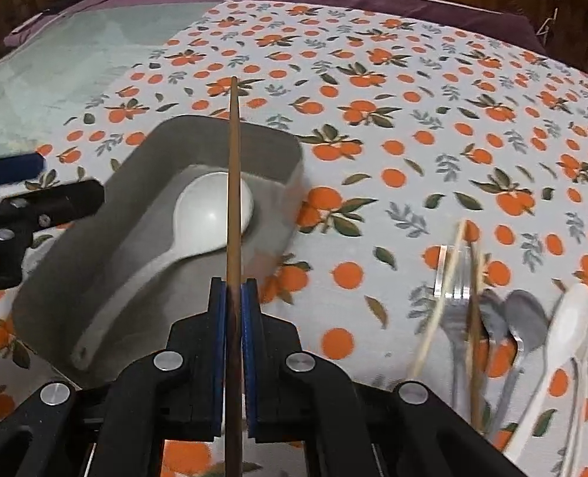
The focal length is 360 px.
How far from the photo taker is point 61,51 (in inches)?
21.16

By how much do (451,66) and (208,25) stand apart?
15.53 inches

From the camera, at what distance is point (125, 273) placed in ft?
0.789

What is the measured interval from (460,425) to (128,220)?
0.847 feet

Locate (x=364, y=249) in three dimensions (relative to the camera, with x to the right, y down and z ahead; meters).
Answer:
(0.050, 0.009, 0.255)

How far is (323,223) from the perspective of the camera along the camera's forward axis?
0.269 metres

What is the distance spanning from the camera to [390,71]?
1.320ft

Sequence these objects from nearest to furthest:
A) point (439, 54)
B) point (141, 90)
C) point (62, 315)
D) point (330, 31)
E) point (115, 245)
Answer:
1. point (62, 315)
2. point (115, 245)
3. point (141, 90)
4. point (439, 54)
5. point (330, 31)

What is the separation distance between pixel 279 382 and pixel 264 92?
35.8 centimetres

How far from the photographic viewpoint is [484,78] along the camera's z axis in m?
0.401

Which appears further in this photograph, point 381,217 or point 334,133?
point 334,133

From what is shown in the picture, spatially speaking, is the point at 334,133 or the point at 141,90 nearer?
the point at 334,133

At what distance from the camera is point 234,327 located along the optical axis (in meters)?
0.110

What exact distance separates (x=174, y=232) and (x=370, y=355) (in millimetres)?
155

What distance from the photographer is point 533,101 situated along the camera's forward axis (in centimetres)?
37.3

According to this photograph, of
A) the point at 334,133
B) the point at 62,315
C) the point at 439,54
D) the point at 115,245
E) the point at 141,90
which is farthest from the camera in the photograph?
the point at 439,54

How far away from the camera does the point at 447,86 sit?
38.5 centimetres

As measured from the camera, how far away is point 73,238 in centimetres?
20.6

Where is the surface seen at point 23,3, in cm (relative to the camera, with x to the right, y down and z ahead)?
(-125.0, -111.2, 108.1)

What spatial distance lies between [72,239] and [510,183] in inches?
14.13

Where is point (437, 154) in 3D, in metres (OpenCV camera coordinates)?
(0.136, -0.074, 0.312)

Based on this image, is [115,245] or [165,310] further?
[115,245]

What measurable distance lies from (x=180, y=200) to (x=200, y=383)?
0.201m
